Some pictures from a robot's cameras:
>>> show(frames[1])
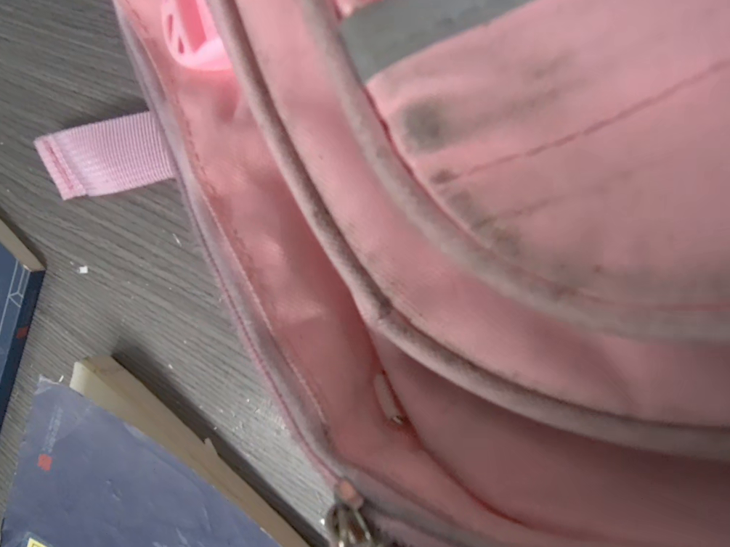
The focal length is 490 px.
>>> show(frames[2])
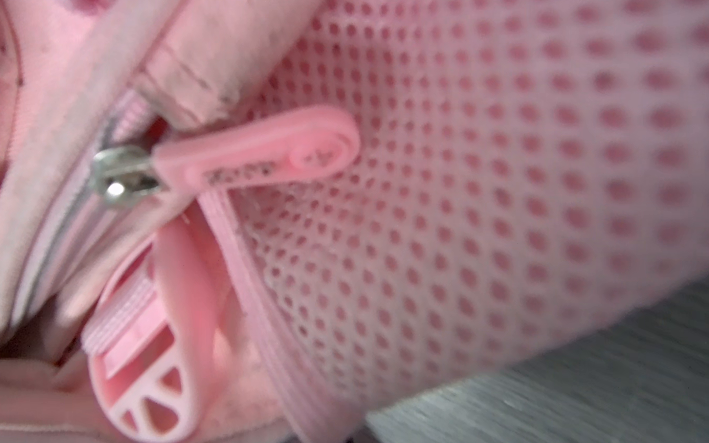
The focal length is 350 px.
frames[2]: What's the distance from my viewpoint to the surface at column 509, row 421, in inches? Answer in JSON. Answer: {"answer_in": 4.4}
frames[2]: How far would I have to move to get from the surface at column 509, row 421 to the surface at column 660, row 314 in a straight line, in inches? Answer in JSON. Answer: {"answer_in": 1.8}
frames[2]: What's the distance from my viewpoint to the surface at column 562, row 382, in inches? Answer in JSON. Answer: {"answer_in": 4.1}
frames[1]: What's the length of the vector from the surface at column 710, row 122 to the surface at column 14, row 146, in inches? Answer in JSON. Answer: {"answer_in": 11.0}
